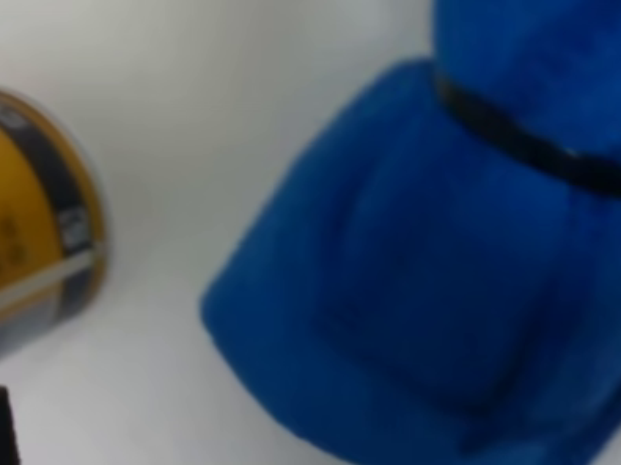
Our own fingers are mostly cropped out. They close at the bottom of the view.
lateral gap from the jaws to the blue fleece at 448,314 = Right by 1cm
viewer distance to the blue fleece at 448,314 = 15cm
